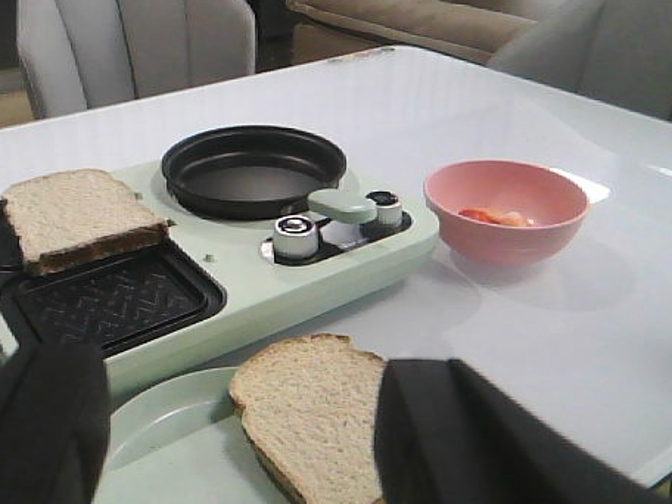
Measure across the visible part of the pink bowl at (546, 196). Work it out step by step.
Physical size ~ 12.1 cm
Edges: (435, 212), (585, 212)
Apparent size = 585 - 435 = 150 px
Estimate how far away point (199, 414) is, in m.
0.466
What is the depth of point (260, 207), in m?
0.574
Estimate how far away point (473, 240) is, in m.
0.588
